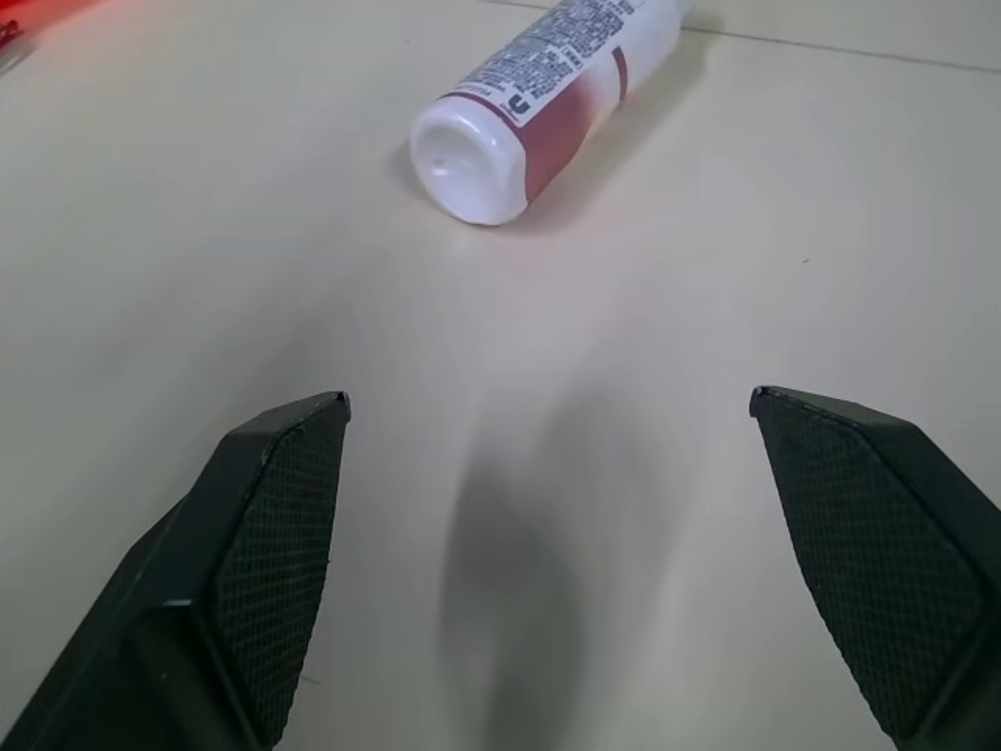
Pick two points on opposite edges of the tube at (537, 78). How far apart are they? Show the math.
True size: about 3.6 cm
Edge pixels: (505, 46), (592, 133)
Apparent size = sqrt((592 - 505)^2 + (133 - 46)^2) = 123 px
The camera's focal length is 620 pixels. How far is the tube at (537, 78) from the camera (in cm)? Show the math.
Depth = focal length * true size / apparent size = 620 * 3.6 / 123 = 18.1 cm
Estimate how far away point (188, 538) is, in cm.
6.0
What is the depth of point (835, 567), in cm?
7.9
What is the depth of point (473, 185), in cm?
18.1
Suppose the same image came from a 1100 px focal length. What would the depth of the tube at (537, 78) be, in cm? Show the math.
Depth = focal length * true size / apparent size = 1100 * 3.6 / 123 = 32.2 cm
